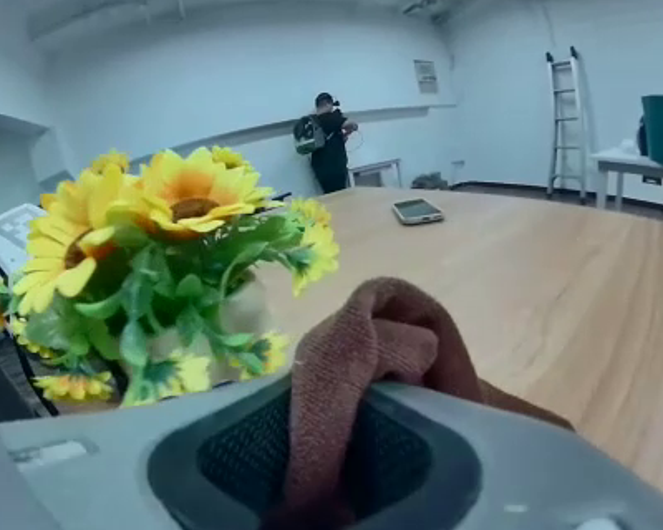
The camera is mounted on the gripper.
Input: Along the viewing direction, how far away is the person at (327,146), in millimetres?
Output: 2658 millimetres.
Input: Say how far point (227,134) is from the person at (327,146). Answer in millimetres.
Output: 1208 millimetres.
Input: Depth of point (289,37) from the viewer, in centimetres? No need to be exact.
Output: 240 centimetres.
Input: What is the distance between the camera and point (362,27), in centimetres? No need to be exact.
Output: 264 centimetres.
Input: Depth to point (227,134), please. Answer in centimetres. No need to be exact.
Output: 260 centimetres.
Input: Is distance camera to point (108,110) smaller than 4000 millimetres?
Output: Yep.
